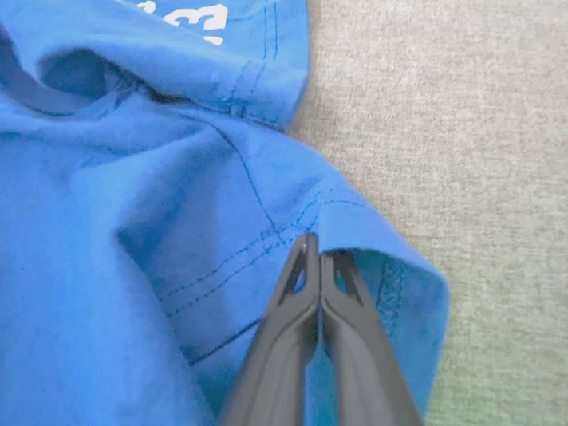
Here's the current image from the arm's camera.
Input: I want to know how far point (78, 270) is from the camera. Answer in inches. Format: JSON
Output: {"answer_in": 4.6}
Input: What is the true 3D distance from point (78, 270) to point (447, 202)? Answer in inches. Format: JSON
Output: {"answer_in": 4.4}
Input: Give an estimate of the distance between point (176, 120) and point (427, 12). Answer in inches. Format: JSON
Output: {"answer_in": 4.9}
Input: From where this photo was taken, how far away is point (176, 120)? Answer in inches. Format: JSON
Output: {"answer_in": 5.1}
